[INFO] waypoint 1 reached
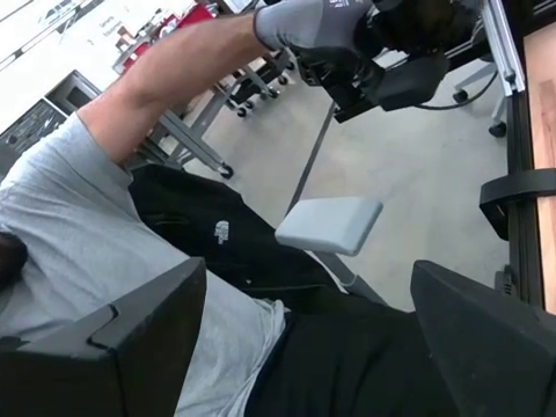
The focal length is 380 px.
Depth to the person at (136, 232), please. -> Close to 0.560 meters.
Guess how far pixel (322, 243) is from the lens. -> Roughly 0.590 meters from the viewpoint.
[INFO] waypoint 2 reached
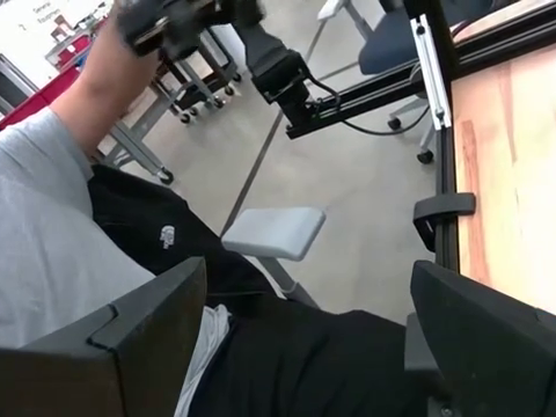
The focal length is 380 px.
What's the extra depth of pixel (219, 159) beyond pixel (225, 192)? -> Pixel (219, 159) is 0.487 meters farther back.
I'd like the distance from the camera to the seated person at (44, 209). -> It's roughly 0.526 meters from the lens.
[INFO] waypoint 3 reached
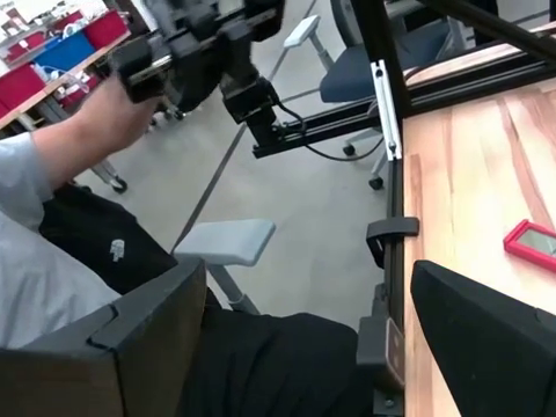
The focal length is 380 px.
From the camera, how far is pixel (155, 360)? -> Estimated at 0.073 meters.
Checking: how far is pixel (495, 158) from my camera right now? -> 0.469 meters from the camera.
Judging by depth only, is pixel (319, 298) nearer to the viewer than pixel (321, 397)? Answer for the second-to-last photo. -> nope
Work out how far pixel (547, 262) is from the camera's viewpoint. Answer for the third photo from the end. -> Roughly 0.278 meters from the viewpoint.
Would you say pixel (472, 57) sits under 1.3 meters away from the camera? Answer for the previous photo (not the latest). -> yep
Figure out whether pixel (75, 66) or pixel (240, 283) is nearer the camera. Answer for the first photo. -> Pixel (240, 283) is closer.
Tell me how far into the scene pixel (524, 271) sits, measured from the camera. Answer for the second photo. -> Pixel (524, 271) sits about 0.308 meters away.
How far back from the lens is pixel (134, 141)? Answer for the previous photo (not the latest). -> 3.183 meters, roughly.
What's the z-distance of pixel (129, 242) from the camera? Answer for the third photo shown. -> Pixel (129, 242) sits about 0.867 meters away.
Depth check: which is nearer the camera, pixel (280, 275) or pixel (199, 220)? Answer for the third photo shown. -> That's pixel (280, 275).
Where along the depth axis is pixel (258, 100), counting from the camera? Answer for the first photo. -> Roughly 4.420 meters from the viewpoint.
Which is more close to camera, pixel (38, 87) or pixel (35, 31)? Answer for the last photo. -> Pretty sure it's pixel (38, 87).
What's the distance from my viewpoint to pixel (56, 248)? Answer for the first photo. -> I'd say 0.496 meters.
